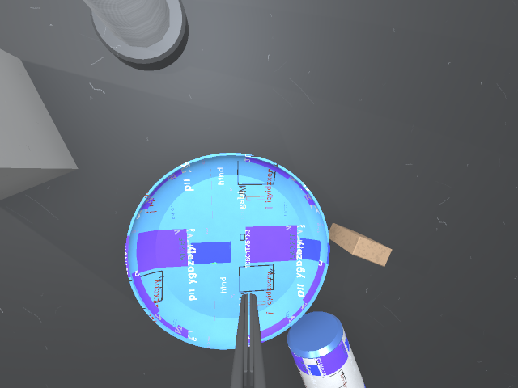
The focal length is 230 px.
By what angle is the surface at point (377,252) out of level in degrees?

0

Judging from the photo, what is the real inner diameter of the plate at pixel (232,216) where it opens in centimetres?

21.6

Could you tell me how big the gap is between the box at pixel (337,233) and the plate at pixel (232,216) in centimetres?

0.8

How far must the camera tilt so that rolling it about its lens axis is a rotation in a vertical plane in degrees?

81

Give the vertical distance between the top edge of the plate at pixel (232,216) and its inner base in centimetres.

2.1

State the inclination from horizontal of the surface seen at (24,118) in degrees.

90

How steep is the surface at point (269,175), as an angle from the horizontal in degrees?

37

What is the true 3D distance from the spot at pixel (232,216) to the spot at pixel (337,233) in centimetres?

12.4

